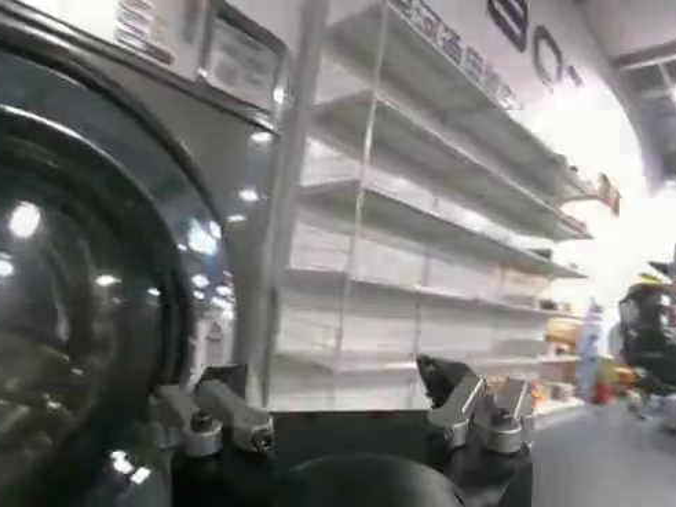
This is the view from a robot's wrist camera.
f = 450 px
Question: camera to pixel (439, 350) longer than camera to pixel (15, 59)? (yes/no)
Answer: Yes.

